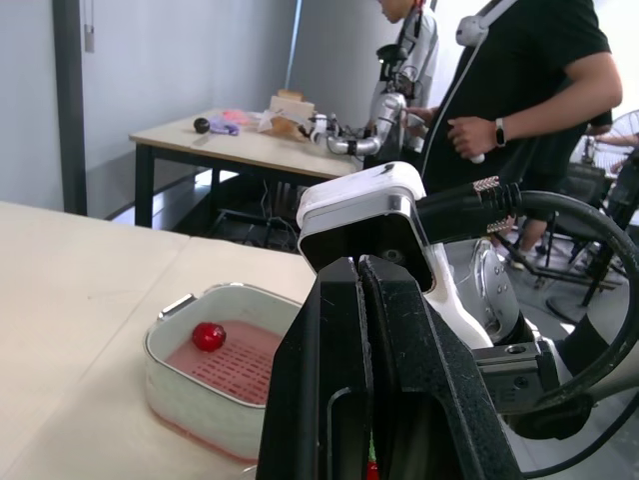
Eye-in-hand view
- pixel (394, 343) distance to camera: 6.2 centimetres
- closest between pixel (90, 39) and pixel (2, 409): pixel (2, 409)
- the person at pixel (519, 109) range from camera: 98.4 centimetres
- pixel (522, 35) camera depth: 92.8 centimetres
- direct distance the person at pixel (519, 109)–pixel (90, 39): 116.4 centimetres
